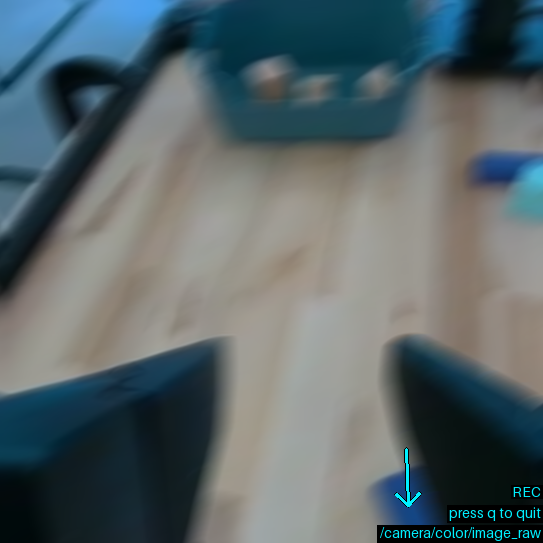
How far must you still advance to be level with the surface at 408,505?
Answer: 10.6 cm.
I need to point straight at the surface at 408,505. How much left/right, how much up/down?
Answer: Right by 6.8 cm and down by 14.9 cm.
